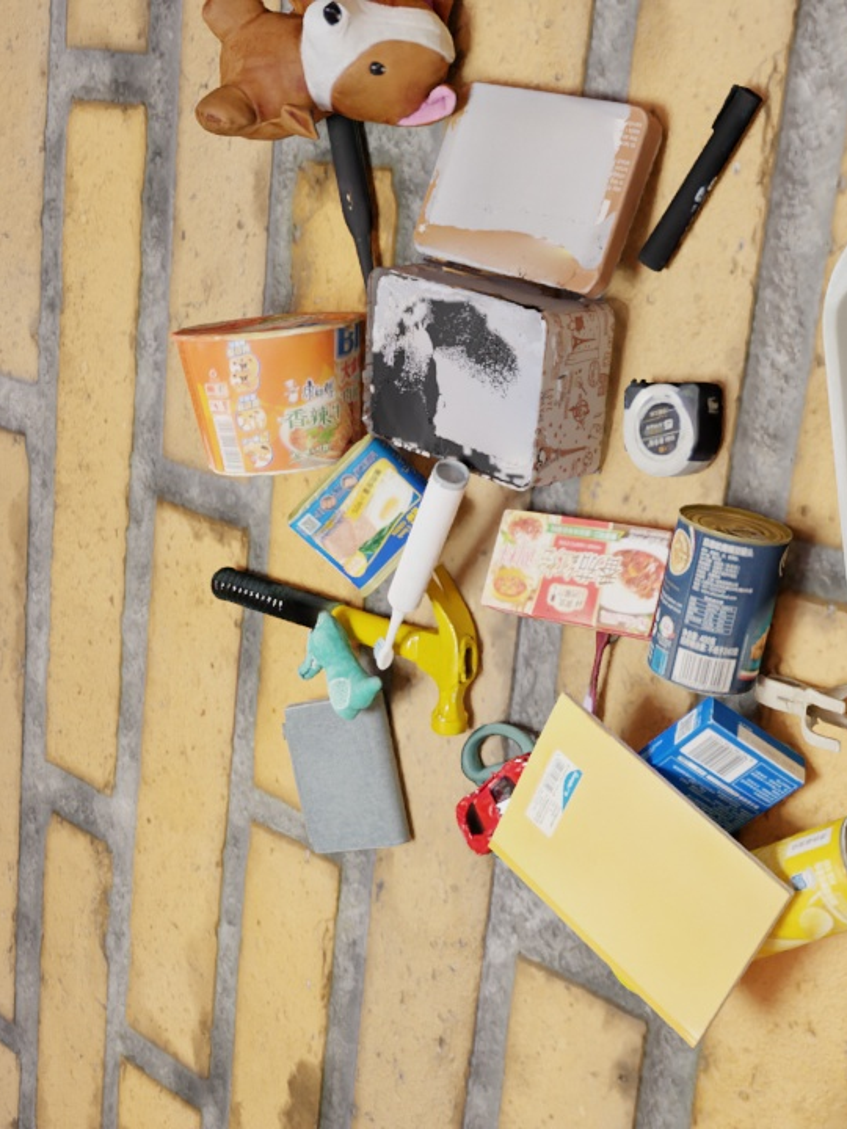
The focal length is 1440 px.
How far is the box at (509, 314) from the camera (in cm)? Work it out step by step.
Endpoints: (535, 88), (468, 468)
True size ≈ 27.3 cm
Apparent size = sqrt((535 - 468)^2 + (468 - 88)^2) = 386 px
Depth = focal length * true size / apparent size = 1440 * 27.3 / 386 = 101.8 cm
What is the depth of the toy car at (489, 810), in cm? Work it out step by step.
Endpoints: (520, 754), (480, 855)
True size ≈ 8.1 cm
Apparent size = sqrt((520 - 480)^2 + (855 - 754)^2) = 109 px
Depth = focal length * true size / apparent size = 1440 * 8.1 / 109 = 107.0 cm
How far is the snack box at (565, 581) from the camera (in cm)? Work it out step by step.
Endpoints: (490, 556), (663, 584)
True size ≈ 12.4 cm
Apparent size = sqrt((663 - 490)^2 + (584 - 556)^2) = 175 px
Depth = focal length * true size / apparent size = 1440 * 12.4 / 175 = 102.0 cm
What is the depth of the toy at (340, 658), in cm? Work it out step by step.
Endpoints: (311, 629), (373, 703)
True size ≈ 7.8 cm
Apparent size = sqrt((373 - 311)^2 + (703 - 629)^2) = 97 px
Depth = focal length * true size / apparent size = 1440 * 7.8 / 97 = 115.8 cm
